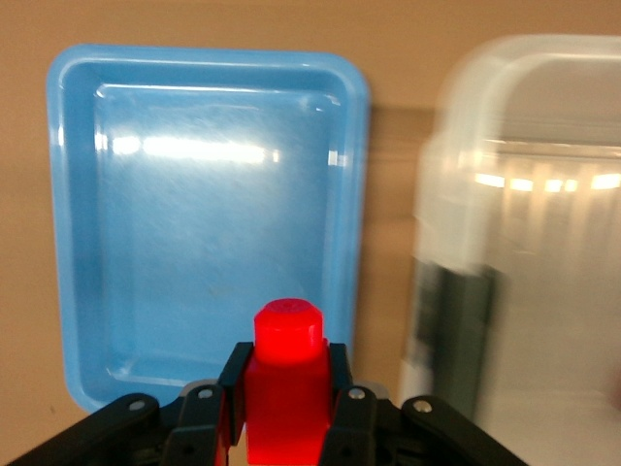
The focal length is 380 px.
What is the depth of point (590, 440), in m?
0.364
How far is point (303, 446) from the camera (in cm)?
13.3
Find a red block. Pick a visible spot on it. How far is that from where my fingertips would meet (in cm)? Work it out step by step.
Where the fingertips would meet: pixel (290, 379), depth ~ 16.4 cm
Red block: pixel (286, 389), depth ~ 13.1 cm
Ahead = object depth - fingertip depth = 13.1 - 16.4 = -3.3 cm
Right of the fingertips ~ 0.1 cm
Down from the fingertips ~ -0.9 cm
Straight-line distance = sqrt(ahead**2 + right**2 + down**2) = sqrt((-3.3)**2 + 0.1**2 + (-0.9)**2) = 3.4 cm
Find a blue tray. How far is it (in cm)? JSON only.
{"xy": [209, 215], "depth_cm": 34.5}
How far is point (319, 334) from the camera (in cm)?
14.3
